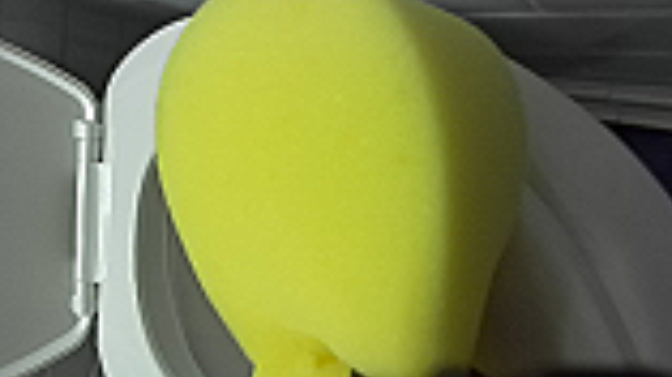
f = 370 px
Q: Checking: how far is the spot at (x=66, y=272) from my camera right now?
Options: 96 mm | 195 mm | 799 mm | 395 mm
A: 395 mm
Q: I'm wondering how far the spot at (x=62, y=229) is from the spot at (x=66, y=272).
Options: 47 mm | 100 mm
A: 47 mm
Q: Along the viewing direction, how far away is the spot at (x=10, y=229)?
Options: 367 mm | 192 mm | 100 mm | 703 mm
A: 367 mm
